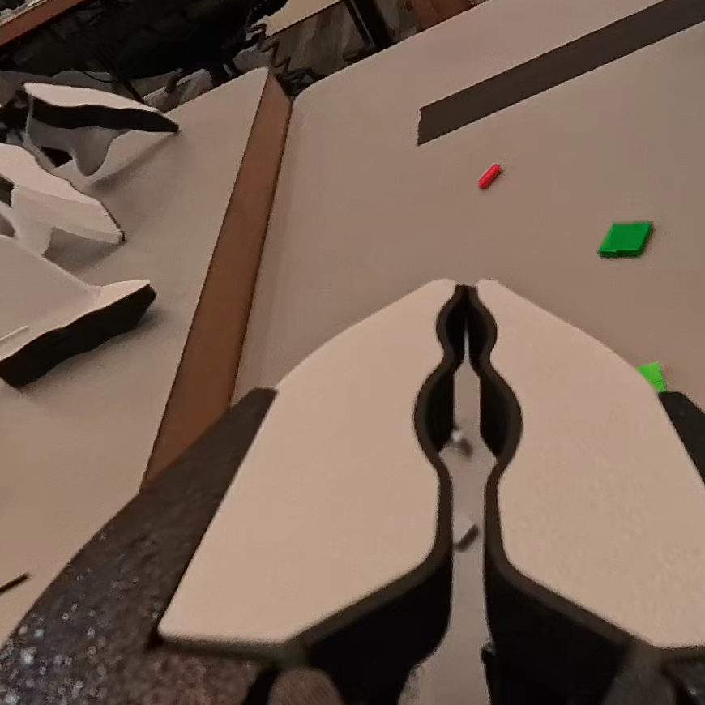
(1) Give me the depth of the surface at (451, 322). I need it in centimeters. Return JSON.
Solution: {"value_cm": 11.3}
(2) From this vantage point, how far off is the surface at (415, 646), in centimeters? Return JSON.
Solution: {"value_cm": 7.4}
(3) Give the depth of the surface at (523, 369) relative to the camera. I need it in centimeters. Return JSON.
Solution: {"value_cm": 9.7}
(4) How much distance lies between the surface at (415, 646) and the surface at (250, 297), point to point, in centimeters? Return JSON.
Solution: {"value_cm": 28.0}
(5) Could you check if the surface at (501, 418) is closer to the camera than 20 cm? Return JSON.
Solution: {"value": true}
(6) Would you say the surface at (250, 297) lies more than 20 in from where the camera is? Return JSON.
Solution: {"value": false}
